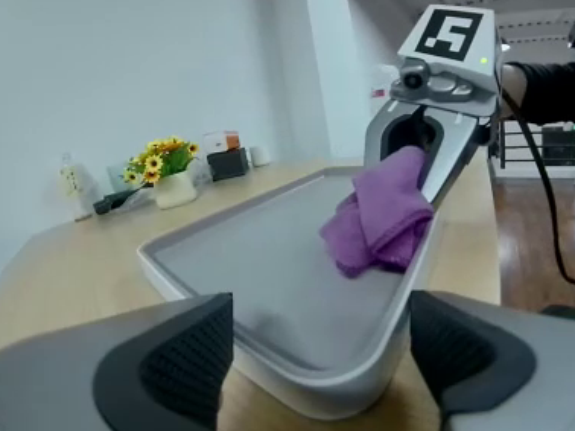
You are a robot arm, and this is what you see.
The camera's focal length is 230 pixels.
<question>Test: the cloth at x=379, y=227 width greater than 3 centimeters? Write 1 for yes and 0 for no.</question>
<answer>1</answer>
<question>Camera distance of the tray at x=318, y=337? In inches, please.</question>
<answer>4.2 inches.</answer>
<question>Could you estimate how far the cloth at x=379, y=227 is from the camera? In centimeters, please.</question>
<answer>13.2 centimeters.</answer>
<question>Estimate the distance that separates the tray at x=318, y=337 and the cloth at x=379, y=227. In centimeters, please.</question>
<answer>6.9 centimeters.</answer>
